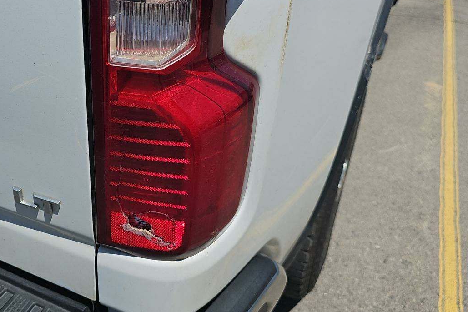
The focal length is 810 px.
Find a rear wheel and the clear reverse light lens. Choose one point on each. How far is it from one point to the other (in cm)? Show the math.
Rear wheel: pixel (319, 226), depth ≈ 165.0 cm
Clear reverse light lens: pixel (150, 27), depth ≈ 107.8 cm
Gap in the image plane ≈ 48.2 cm
Depth gap = 165.0 - 107.8 = 57.2 cm
Distance = sqrt(gap in the image plane^2 + depth gap^2) = sqrt(48.2^2 + 57.2^2) = 74.8 cm
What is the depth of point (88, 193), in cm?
116.2
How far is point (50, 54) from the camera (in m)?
1.098
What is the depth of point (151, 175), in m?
1.147
